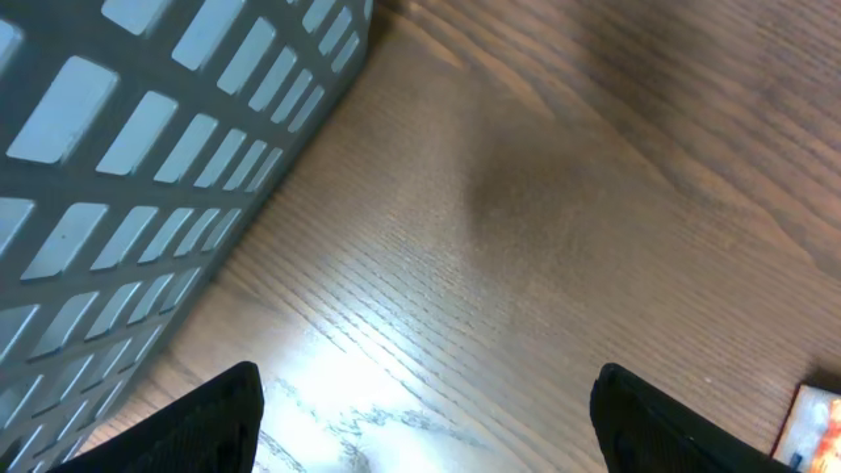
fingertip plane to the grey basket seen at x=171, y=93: 54 mm
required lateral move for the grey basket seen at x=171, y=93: Left
